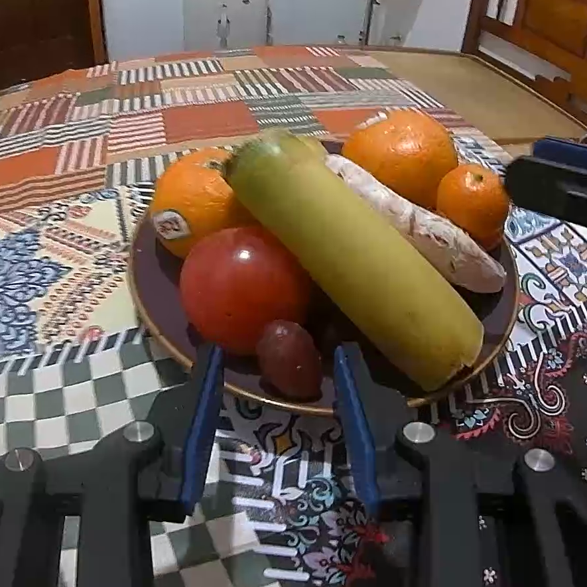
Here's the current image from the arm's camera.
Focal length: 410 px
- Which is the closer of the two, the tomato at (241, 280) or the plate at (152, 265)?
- It's the tomato.
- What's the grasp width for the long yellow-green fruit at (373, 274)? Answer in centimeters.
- About 3 centimeters.
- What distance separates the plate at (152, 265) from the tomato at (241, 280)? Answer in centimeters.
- Best guess: 7 centimeters.
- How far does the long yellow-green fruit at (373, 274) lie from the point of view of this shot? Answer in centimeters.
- The long yellow-green fruit at (373, 274) sits about 13 centimeters away.
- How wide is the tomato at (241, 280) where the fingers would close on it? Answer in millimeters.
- Probably around 45 millimeters.
